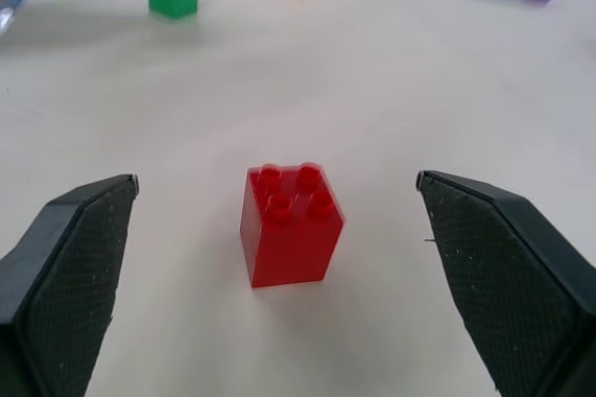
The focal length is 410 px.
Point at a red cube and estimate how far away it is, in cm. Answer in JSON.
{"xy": [291, 226], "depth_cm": 14.7}
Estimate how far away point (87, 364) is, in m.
0.07
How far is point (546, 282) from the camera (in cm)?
6.1
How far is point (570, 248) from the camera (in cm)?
6.3
